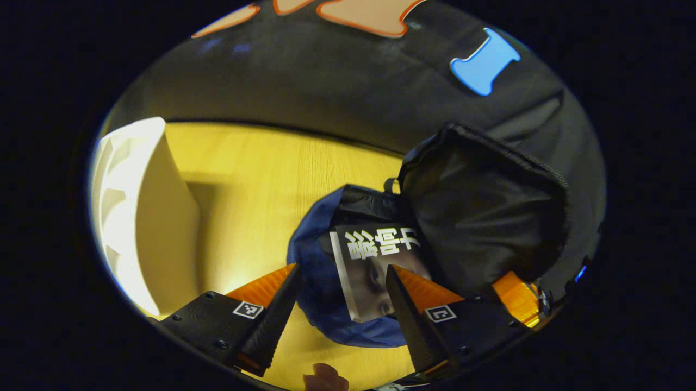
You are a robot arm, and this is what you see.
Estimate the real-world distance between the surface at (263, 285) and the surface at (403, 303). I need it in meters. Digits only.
0.10
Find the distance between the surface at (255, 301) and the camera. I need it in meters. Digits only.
0.08
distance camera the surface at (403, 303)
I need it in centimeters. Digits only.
9
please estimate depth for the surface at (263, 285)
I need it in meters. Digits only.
0.10
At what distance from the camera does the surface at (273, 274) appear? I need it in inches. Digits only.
5
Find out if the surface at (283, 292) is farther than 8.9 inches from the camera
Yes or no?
No.
